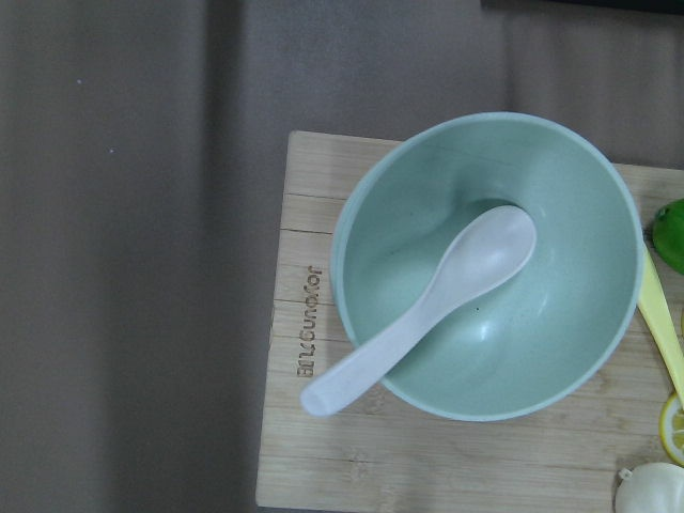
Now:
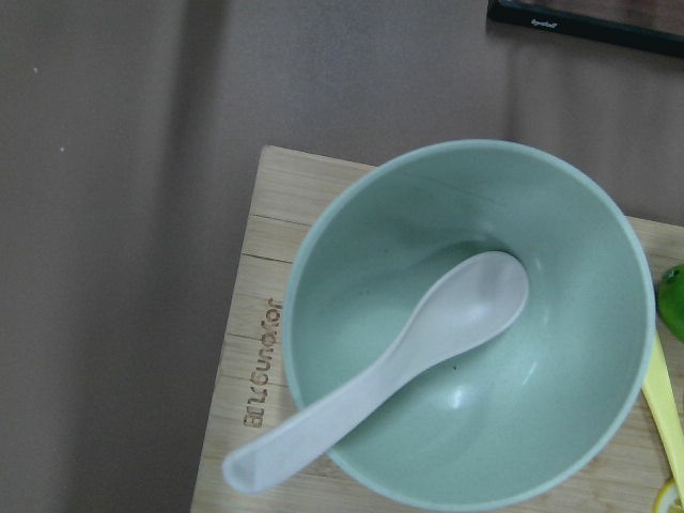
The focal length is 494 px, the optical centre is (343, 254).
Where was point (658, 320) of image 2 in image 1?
[654, 254]
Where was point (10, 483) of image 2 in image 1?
[102, 443]
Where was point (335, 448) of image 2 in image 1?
[386, 377]
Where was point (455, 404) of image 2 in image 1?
[481, 338]
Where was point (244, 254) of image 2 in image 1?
[283, 229]
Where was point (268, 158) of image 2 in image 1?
[296, 142]
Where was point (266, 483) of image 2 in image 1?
[336, 406]
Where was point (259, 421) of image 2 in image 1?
[310, 372]
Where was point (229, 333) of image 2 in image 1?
[277, 299]
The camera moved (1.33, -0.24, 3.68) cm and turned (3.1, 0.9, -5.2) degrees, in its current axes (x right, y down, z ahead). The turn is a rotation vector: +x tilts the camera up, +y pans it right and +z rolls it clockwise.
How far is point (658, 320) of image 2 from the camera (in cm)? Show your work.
Same point in image 1: (654, 254)
Lens distortion: small
Corrected for the turn = (654, 254) rotated by (-3.1, -0.9, 5.2) degrees = (642, 308)
Shift in x = 642 − 658 = -16 px
Pixels from centre = 642 − 343 = 299 px
Depth = (focal length × move right − pixels from centre × move ahead) ÷ shift = (494 × 1.33 − 299 × 3.68) ÷ (-16) = (657.02 − 1100.32) ÷ (-16) = -443.3 ÷ (-16) = 27.7 cm
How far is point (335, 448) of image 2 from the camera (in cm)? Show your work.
Same point in image 1: (386, 377)
Lens distortion: small
Corrected for the turn = (386, 377) rotated by (-3.1, -0.9, 5.2) degrees = (366, 409)
Shift in y = 409 − 448 = -39 px
Pixels from centre = 409 − 254 = 155 px
Depth = (focal length × move down − pixels from centre × move ahead) ÷ shift = (494 × (-0.24) − 155 × 3.68) ÷ (-39) = (-118.56 − 570.4) ÷ (-39) = -688.96 ÷ (-39) = 17.7 cm
